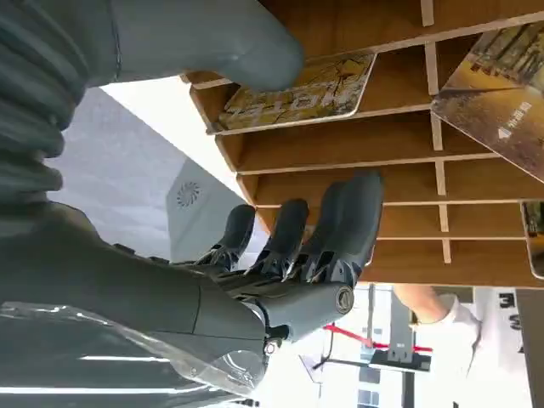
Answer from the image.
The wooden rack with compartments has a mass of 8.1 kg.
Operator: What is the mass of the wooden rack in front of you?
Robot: 8.1 kg
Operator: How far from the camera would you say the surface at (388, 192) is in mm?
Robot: about 176 millimetres
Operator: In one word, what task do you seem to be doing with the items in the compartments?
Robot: Sorting
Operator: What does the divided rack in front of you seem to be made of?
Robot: It looks like it is made of wood.
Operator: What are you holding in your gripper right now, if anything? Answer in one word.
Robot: Nothing
